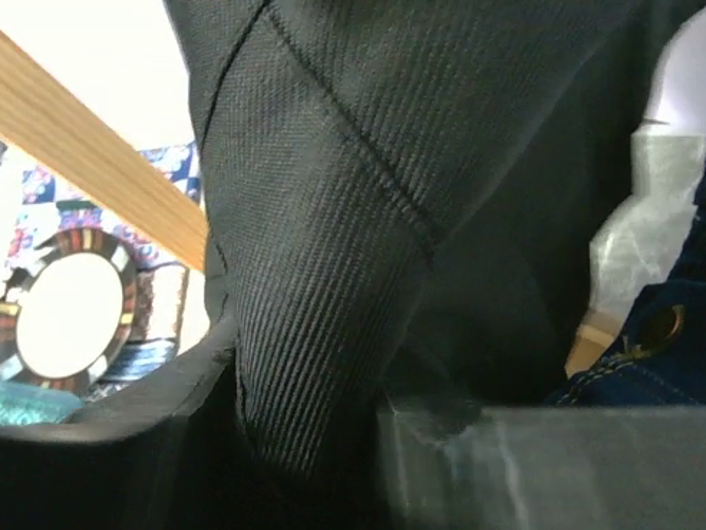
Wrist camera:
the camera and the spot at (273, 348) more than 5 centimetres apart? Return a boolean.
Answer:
true
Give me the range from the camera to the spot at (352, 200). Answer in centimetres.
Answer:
8.6
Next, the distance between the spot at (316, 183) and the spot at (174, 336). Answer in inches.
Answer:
23.6
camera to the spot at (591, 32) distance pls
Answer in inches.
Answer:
3.5
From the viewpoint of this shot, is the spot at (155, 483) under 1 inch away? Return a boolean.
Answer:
false
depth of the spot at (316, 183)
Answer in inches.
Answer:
3.4
